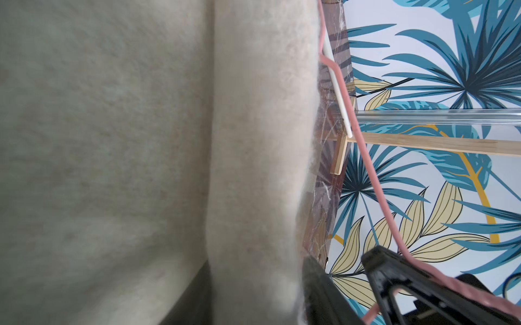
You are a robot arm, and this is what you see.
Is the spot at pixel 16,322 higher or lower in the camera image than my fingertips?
Lower
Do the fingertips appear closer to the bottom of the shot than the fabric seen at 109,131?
Yes
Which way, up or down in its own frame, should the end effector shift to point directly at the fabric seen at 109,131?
Up
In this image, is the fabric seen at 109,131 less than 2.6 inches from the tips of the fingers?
No
